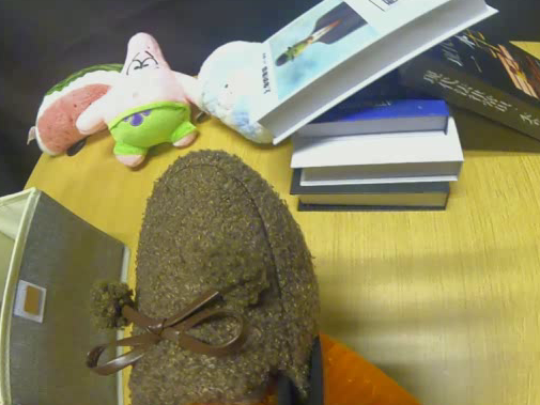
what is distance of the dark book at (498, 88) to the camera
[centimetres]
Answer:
26.8
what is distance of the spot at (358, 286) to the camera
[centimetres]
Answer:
32.4
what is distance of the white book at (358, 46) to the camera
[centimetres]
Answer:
25.3
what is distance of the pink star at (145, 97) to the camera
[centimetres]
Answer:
46.8
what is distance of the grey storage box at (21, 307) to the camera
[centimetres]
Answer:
25.4
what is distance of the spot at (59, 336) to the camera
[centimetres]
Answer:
28.3
